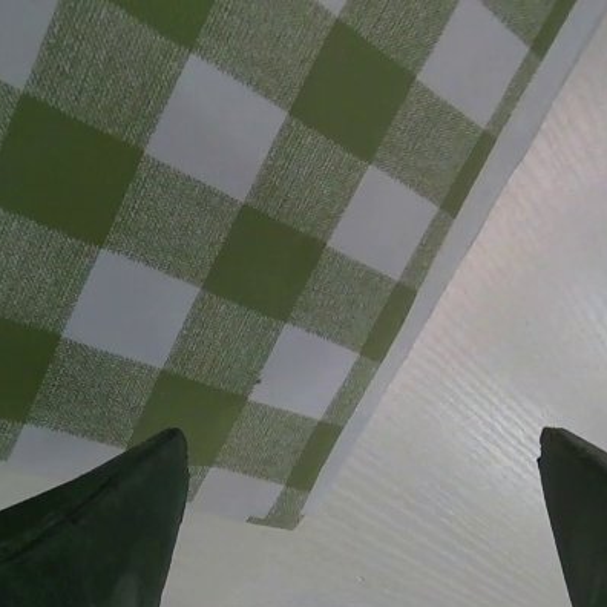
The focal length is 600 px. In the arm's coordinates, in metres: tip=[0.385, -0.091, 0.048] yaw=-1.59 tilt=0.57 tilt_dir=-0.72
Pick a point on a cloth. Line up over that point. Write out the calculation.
Cloth: pixel (163, 213)
Where the gripper would land: (318, 384)
Offset right in the picture ≈ -0.037 m
Offset up in the picture ≈ 0.054 m
Picture right, in the arm's axes = (cos(yaw), sin(yaw)) = (cos(-1.59), sin(-1.59)) = (-0.019, -1.000)
Picture up, in the arm's axes = (-sin(yaw), cos(yaw)) = (1.000, -0.019)
Move = offset right × picture right + offset up × picture up = -0.037 × (-0.019, -1.000) + 0.054 × (1.000, -0.019) = (0.055, 0.036) m
Target = tip + move = (0.385, -0.091) + (0.055, 0.036) = (0.440, -0.055) m
Distance to move = √(0.055² + 0.036²) = 0.066 m
Already lined up (within 0.02 m)? 0.066 ≥ 0.02, so no
